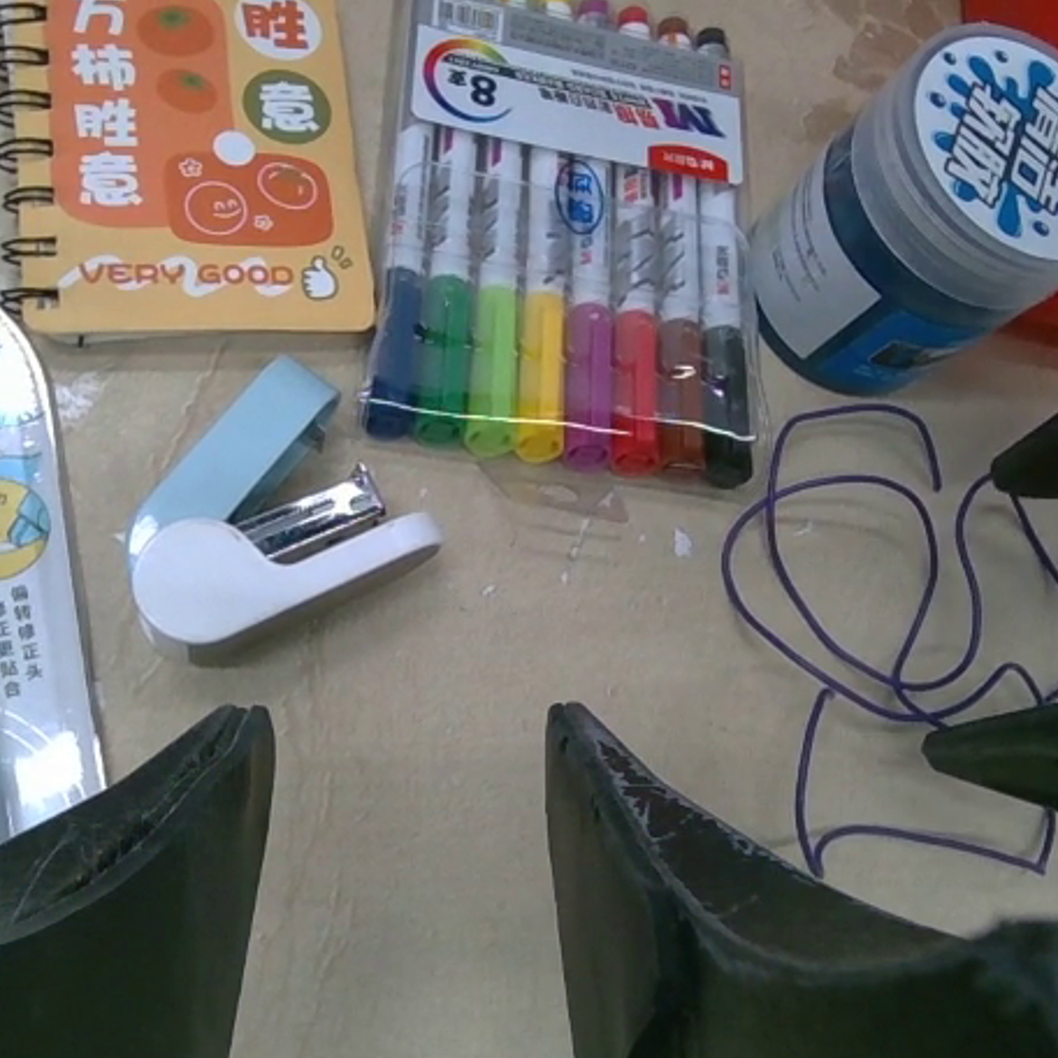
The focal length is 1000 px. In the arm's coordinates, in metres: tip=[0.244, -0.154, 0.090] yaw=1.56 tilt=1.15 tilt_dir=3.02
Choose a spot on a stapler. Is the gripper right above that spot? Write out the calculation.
Stapler: at (242, 567)
Where the gripper would land: (334, 776)
Error right in the image ≈ -0.024 m
Error up in the image ≈ 0.038 m
Image right, in the arm's axes = (cos(yaw), sin(yaw)) = (cos(1.56), sin(1.56)) = (0.011, 1.000)
Image up, in the arm's axes = (-sin(yaw), cos(yaw)) = (-1.000, 0.011)
Move = error right × image right + error up × image up = -0.024 × (0.011, 1.000) + 0.038 × (-1.000, 0.011) = (-0.038, -0.024) m
New position = tip + move = (0.244, -0.154) + (-0.038, -0.024) = (0.206, -0.178) m
Distance to move = √((-0.038)² + (-0.024)²) = 0.045 m
Lined up (within 0.02 m)? 0.045 ≥ 0.02, so no
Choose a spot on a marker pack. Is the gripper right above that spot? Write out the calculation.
Marker pack: at (562, 358)
Where the gripper would land: (334, 776)
Error right in the image ≈ 0.049 m
Error up in the image ≈ 0.101 m
Image right, in the arm's axes = (cos(yaw), sin(yaw)) = (cos(1.56), sin(1.56)) = (0.011, 1.000)
Image up, in the arm's axes = (-sin(yaw), cos(yaw)) = (-1.000, 0.011)
Move = error right × image right + error up × image up = 0.049 × (0.011, 1.000) + 0.101 × (-1.000, 0.011) = (-0.100, 0.050) m
New position = tip + move = (0.244, -0.154) + (-0.100, 0.050) = (0.144, -0.104) m
Distance to move = √((-0.100)² + 0.050²) = 0.112 m
Lined up (within 0.02 m)? 0.112 ≥ 0.02, so no
